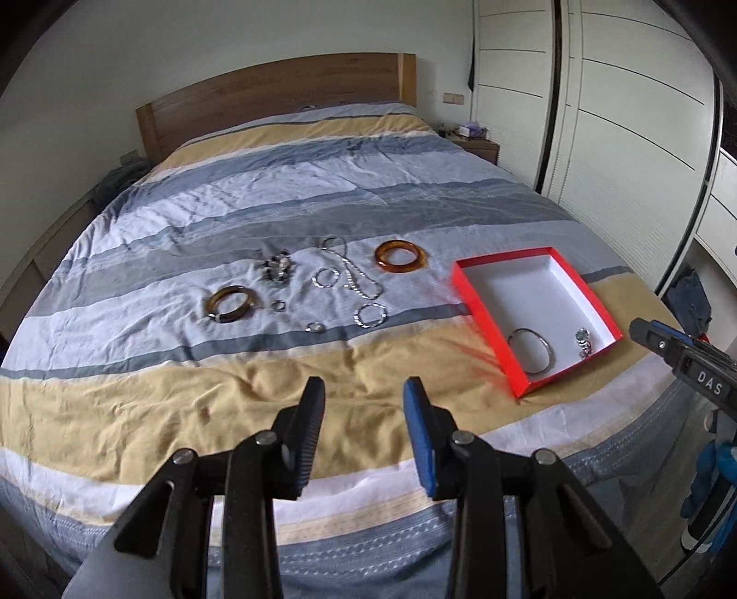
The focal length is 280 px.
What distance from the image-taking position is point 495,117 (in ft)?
4.714

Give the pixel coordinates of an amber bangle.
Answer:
(401, 256)

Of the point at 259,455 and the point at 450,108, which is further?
the point at 450,108

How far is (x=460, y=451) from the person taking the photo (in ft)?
0.227

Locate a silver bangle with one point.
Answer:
(532,350)

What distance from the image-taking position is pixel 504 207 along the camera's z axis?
23.14 inches

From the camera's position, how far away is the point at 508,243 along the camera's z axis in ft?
1.540

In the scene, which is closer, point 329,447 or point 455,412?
point 329,447

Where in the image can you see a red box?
(485,308)

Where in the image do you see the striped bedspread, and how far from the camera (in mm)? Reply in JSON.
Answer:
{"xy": [286, 194], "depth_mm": 680}

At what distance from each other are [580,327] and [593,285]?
0.430 ft

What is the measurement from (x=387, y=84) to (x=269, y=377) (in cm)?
189.0

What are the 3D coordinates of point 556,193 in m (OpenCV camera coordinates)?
(1.059, -0.647, 1.202)

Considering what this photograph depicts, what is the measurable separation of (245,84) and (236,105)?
0.490ft

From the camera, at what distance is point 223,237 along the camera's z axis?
527mm

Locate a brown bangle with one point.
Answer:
[231, 304]

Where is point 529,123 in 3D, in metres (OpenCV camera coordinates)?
(0.959, -1.094, 1.176)

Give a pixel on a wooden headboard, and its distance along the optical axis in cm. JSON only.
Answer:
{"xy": [277, 97], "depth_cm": 130.6}

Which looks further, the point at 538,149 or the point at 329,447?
the point at 538,149

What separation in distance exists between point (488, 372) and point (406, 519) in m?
0.186

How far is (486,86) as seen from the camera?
1.372m

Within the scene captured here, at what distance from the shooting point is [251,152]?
1061mm

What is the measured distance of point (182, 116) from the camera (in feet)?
3.895
